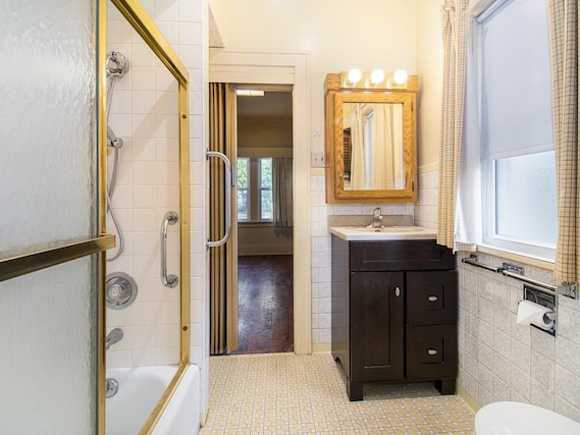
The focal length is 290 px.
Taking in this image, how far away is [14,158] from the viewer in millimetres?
570

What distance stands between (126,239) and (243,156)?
4.71 meters

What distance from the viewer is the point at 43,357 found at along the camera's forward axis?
2.11 ft

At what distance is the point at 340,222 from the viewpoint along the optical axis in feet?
7.19

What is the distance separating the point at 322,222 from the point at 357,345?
0.90 m

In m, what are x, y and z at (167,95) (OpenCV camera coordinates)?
(-0.62, -0.62, 1.45)

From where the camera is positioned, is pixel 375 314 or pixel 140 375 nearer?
pixel 140 375

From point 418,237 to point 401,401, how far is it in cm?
94

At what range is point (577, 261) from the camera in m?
0.88

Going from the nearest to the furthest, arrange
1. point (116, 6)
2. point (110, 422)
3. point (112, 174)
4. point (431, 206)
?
point (116, 6), point (110, 422), point (112, 174), point (431, 206)

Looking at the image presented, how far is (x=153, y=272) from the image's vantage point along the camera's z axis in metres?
1.47

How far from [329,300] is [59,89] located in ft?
6.41

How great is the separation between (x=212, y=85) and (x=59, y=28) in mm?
1578

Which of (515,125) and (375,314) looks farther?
(375,314)

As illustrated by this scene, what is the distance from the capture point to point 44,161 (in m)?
0.63

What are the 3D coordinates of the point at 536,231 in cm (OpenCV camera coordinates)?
(107, 6, 123)

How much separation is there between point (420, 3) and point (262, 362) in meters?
2.87

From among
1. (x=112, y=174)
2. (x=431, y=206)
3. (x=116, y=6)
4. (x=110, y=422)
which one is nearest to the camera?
(x=116, y=6)

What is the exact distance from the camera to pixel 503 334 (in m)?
1.33

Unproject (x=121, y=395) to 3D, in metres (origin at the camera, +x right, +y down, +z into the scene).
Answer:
(-0.76, 0.80, 1.29)

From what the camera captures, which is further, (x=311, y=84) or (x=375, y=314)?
(x=311, y=84)

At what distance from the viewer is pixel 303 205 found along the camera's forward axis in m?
2.17

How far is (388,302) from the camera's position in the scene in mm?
1632
